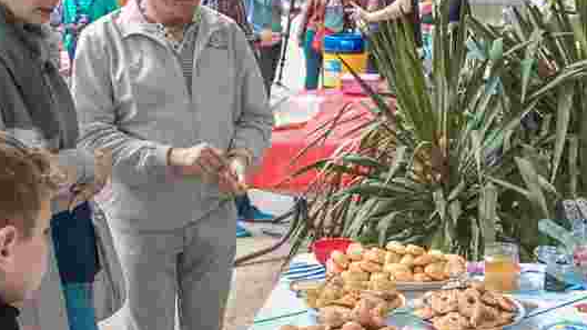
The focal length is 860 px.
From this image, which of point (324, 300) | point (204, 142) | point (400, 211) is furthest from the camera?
point (400, 211)

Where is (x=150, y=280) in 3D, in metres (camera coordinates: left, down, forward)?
(0.46, 0.37, 2.78)

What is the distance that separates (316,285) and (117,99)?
0.93m

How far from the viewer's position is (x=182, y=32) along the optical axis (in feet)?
9.13

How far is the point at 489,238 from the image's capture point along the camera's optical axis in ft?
9.76

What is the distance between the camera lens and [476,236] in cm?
305

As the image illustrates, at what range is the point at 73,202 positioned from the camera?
2.28 m

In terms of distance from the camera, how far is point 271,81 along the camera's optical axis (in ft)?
25.5

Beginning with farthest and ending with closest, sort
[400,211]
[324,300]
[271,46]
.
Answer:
[271,46], [400,211], [324,300]

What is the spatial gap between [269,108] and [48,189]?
1.91m

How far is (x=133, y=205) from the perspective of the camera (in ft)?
8.99

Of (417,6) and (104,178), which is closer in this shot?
(104,178)

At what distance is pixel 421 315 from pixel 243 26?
3.99m

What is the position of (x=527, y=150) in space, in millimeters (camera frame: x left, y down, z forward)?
(-889, -55, 3248)

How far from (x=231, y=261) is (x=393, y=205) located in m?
0.76

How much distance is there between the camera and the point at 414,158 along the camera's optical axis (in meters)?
3.33

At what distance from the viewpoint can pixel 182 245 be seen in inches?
110

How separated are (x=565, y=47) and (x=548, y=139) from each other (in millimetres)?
459

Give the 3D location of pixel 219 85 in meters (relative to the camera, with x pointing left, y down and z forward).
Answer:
(0.24, -0.26, 2.83)

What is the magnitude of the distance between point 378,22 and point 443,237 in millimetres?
4212

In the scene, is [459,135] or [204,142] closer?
[204,142]

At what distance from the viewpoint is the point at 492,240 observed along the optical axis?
2.98m

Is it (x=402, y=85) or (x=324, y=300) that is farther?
(x=402, y=85)
